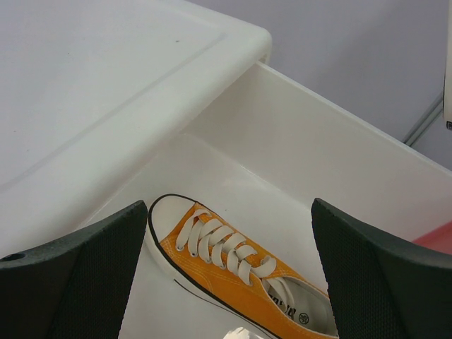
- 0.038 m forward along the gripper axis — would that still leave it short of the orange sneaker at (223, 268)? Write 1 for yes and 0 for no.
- 0
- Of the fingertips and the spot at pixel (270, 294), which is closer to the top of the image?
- The fingertips
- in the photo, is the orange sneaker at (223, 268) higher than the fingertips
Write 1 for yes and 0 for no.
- 0
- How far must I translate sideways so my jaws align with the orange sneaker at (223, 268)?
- Left: 0.005 m
